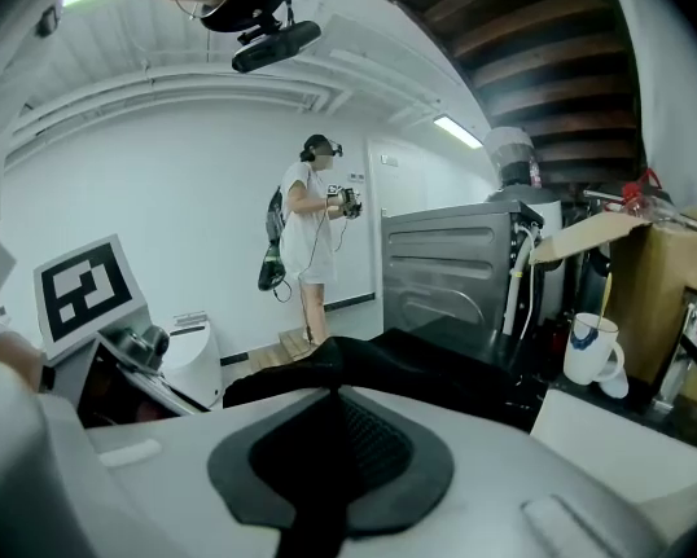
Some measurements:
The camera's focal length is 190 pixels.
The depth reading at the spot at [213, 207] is 1.47 m.
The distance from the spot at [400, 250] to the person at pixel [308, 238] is 0.68 m.
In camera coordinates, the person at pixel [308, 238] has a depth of 1.24 m.
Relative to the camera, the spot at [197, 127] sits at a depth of 1.27 m.
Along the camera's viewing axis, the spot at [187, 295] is 1.41 m out.
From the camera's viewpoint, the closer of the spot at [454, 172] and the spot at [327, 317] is the spot at [327, 317].
